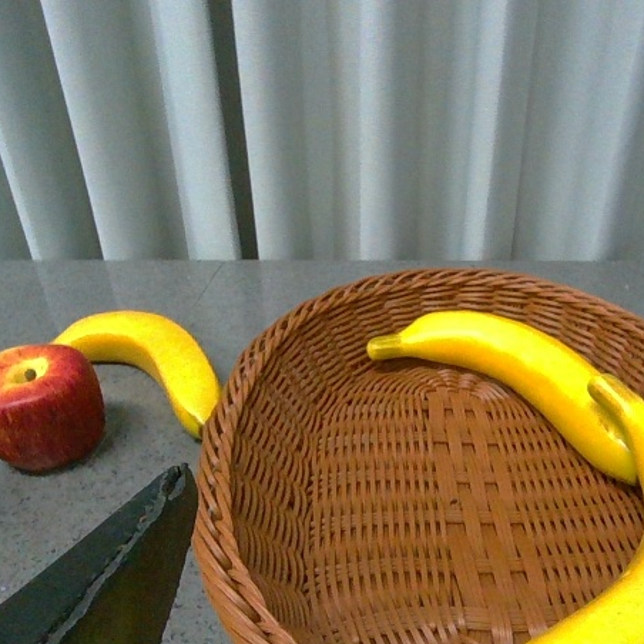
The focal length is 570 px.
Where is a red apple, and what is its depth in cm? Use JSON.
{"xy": [34, 398], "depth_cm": 30.7}
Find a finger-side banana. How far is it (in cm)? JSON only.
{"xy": [502, 348], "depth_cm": 36.7}
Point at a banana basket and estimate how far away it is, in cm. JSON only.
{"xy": [401, 523], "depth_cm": 28.4}
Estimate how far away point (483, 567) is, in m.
0.261
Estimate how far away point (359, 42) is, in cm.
52.6
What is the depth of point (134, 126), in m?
0.596
